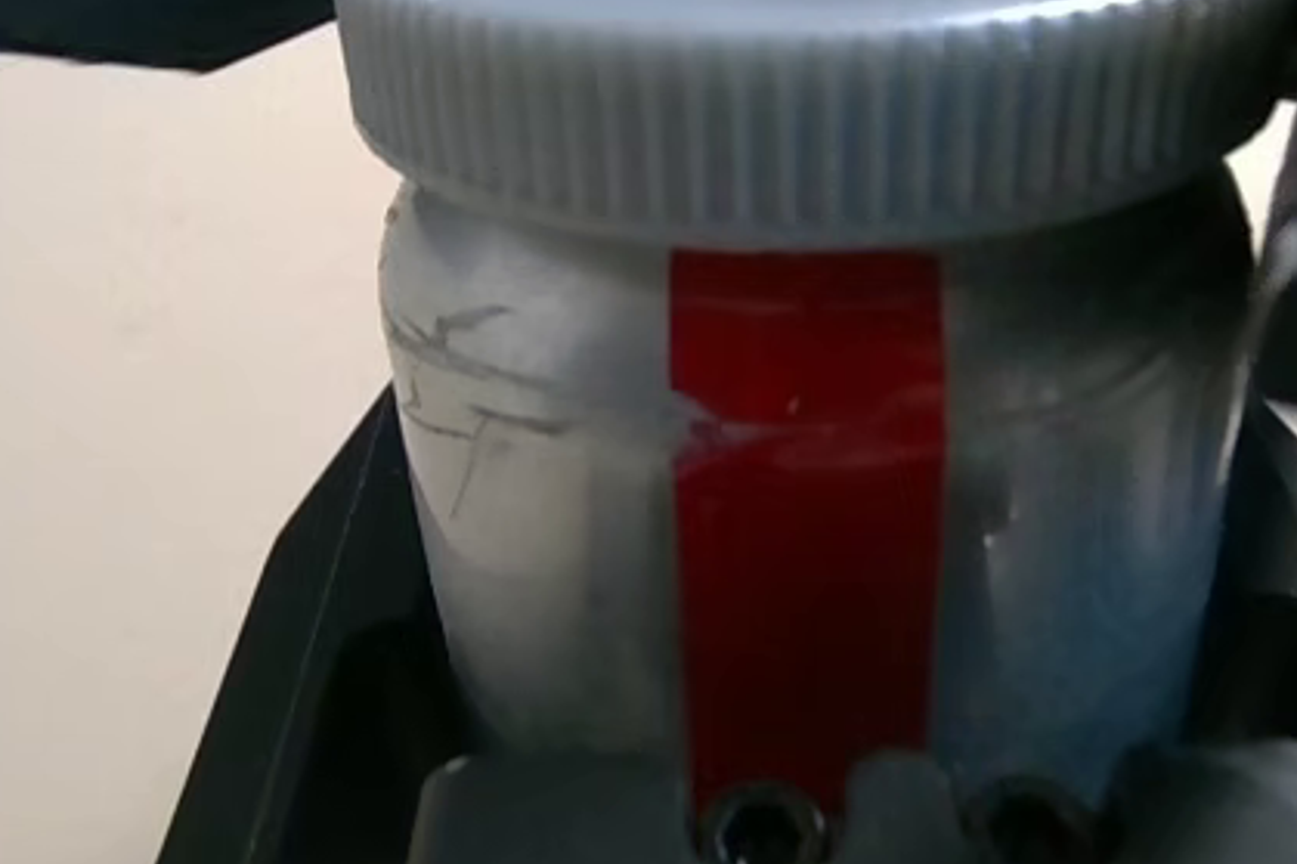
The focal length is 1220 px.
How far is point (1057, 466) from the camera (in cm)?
6.6
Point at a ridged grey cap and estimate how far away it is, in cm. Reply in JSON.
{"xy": [865, 35], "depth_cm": 5.7}
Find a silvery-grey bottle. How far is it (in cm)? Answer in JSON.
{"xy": [815, 264], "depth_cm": 6.3}
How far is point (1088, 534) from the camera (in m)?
0.069
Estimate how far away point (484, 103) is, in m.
0.063
